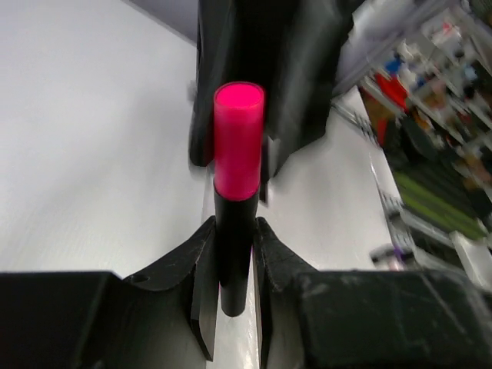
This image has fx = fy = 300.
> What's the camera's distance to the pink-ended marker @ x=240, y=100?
Around 8.1 centimeters.
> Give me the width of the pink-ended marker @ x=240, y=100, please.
Roughly 1.5 centimeters.
